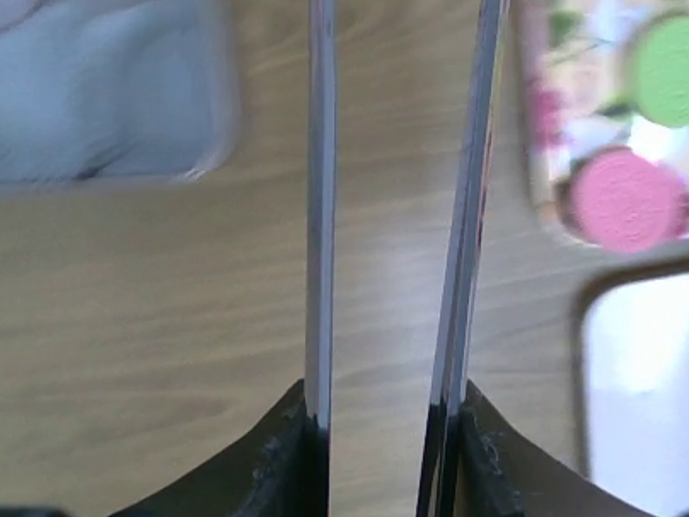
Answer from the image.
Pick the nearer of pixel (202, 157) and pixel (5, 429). Between pixel (202, 157) and pixel (5, 429), the one more in the foreground is pixel (202, 157).
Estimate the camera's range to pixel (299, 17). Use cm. Pixel (299, 17) appears at a camera distance of 28.4 cm.
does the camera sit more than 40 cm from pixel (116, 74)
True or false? false
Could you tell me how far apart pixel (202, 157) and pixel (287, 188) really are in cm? The distance separating pixel (202, 157) and pixel (287, 188) is roughly 3.8 cm.
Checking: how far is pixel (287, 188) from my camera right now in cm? The distance between the camera and pixel (287, 188) comes out to 30.1 cm.
